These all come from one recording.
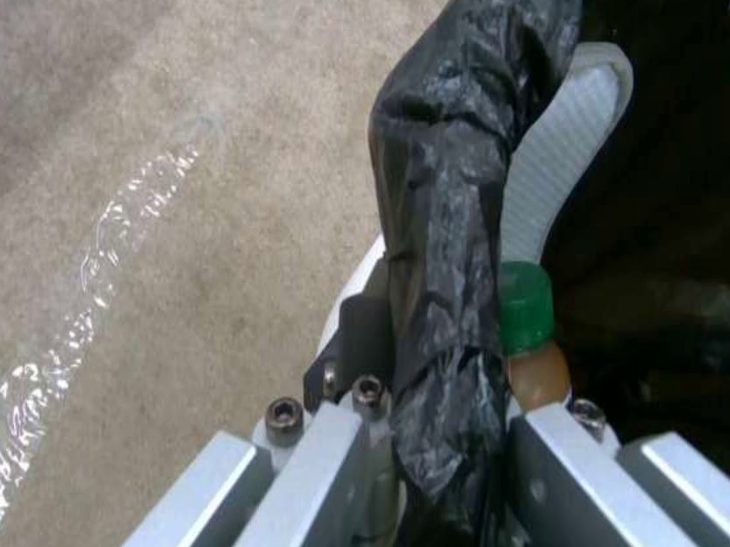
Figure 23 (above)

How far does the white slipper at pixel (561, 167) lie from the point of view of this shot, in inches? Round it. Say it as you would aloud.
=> seven inches
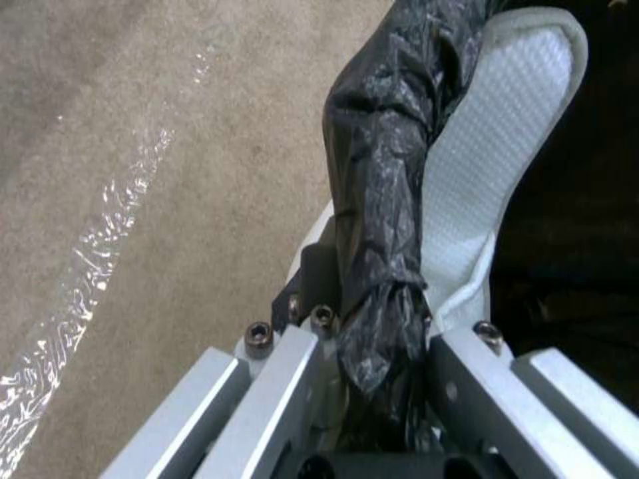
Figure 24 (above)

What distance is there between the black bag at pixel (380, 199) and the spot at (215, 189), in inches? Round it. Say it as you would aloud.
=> sixteen inches
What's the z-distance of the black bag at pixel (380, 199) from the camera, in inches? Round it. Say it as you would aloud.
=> four inches
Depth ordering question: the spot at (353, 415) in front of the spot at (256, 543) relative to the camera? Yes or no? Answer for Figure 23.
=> no
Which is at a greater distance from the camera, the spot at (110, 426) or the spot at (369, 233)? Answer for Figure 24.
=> the spot at (110, 426)
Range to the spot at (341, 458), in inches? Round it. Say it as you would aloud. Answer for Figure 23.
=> three inches
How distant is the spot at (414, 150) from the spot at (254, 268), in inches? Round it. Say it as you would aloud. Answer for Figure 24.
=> fourteen inches
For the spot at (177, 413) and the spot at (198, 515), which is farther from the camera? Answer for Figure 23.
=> the spot at (177, 413)
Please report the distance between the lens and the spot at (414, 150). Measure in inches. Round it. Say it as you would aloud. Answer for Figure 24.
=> four inches
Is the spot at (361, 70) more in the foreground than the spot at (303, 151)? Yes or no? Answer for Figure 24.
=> yes
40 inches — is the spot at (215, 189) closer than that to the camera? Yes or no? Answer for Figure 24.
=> yes
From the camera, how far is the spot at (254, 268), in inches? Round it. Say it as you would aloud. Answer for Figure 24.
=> seventeen inches
